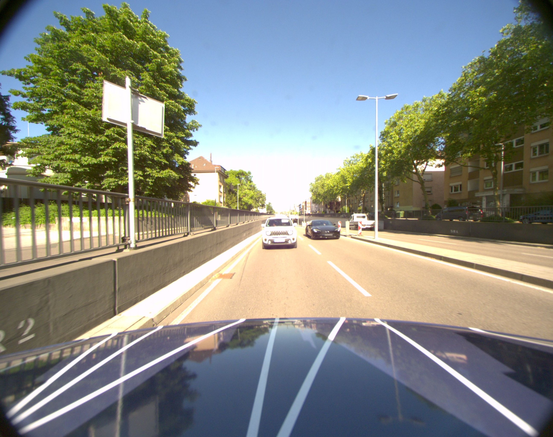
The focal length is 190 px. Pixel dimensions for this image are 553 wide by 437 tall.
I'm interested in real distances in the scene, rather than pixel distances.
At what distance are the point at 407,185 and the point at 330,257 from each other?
145 feet

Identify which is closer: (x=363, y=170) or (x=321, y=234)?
(x=321, y=234)

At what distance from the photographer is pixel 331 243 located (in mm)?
12424

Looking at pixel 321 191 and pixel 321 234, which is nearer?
pixel 321 234

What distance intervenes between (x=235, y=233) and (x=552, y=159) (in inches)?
1273

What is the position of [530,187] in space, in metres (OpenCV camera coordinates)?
(28.02, -3.64, 21.47)

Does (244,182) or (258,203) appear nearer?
(244,182)

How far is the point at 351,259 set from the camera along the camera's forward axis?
7541 millimetres

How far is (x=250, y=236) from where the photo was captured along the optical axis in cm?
1617

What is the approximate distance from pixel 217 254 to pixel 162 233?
3.09 m

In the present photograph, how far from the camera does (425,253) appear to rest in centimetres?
751

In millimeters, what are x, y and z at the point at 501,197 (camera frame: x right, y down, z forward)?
(25832, -2697, 22429)

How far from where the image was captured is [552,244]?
10.1 metres

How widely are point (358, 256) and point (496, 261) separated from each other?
4.76m

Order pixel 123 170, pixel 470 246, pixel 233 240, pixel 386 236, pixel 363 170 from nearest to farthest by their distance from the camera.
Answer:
pixel 123 170, pixel 233 240, pixel 470 246, pixel 386 236, pixel 363 170

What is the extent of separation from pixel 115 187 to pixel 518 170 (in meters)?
39.5

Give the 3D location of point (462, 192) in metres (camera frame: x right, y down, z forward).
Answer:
(28.22, -4.35, 29.58)

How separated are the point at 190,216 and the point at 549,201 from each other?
31879 mm

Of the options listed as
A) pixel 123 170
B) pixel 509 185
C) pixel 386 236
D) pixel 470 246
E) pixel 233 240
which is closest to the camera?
pixel 123 170

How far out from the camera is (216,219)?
8.53 m

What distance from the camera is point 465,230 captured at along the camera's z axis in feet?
49.0

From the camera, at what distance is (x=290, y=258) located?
820 cm

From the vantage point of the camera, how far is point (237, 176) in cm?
5728
